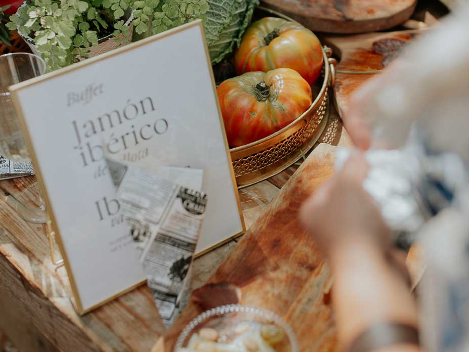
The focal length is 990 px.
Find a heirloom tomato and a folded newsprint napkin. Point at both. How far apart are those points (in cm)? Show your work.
Heirloom tomato: pixel (262, 104), depth ≈ 117.7 cm
Folded newsprint napkin: pixel (161, 224), depth ≈ 98.6 cm
Offset in the image plane ≈ 15.2 cm
Depth offset = 117.7 − 98.6 = 19.1 cm
Straight-line distance = √(offset in the image plane² + depth offset²) = √(15.2² + 19.1²) = 24.4 cm
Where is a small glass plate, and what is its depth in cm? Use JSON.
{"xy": [226, 325], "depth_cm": 96.1}
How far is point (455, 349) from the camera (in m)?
0.739
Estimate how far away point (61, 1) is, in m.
1.094
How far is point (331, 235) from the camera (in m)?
0.871
